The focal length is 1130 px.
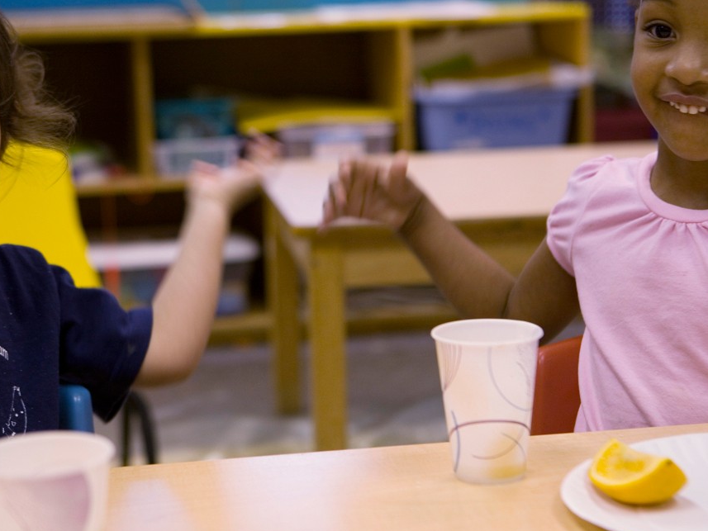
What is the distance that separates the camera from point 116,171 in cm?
342

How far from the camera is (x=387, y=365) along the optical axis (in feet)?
11.2

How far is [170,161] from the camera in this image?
11.2 ft

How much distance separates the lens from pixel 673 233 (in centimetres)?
112

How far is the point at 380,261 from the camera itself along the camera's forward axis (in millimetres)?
1933

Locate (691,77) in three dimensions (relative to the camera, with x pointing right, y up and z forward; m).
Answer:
(0.30, 0.17, 1.02)

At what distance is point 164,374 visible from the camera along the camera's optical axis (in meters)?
1.18

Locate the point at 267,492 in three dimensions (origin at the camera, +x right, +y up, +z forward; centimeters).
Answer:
(-6, -15, 77)

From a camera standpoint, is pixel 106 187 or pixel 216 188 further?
pixel 106 187

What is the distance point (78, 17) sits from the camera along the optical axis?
10.8 feet

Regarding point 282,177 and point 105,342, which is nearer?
point 105,342

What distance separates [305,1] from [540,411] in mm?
2721

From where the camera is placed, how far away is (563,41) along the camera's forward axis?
356 cm

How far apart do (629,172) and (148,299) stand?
7.77ft

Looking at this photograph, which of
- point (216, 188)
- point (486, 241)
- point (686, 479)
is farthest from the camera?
point (486, 241)

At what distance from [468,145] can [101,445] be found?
288 cm

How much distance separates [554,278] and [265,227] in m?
2.37

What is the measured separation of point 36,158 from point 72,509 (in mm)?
1152

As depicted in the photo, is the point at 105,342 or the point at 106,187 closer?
the point at 105,342

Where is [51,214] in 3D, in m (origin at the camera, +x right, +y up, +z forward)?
(-0.45, 0.08, 1.66)

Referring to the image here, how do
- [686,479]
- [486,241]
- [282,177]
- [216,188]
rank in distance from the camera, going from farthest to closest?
[282,177] → [486,241] → [216,188] → [686,479]

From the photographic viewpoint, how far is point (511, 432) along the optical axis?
77 centimetres

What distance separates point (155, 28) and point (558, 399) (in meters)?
2.25
